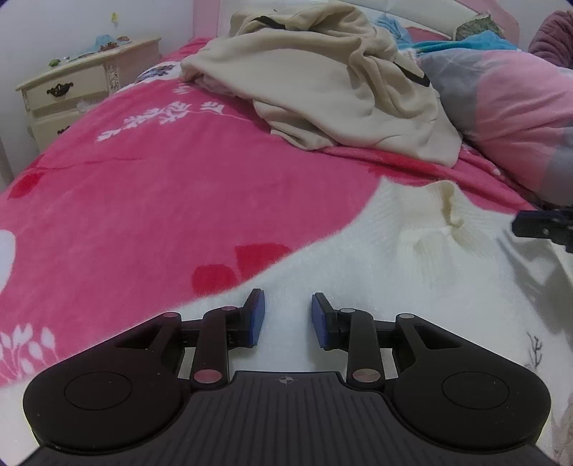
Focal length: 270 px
Is it the cream nightstand located at (79, 93) or the pink blanket located at (143, 197) that's farther from the camera?
Answer: The cream nightstand
Is the gap between the camera and the white knit sweater located at (394, 280) smaller than 40 cm?
Answer: Yes
I want to know how far pixel (137, 307) is from the camera. (in cm)
Answer: 13.5 cm
what depth is the crumpled beige garment located at (340, 82) at
(in cm)
Answer: 29.3 cm
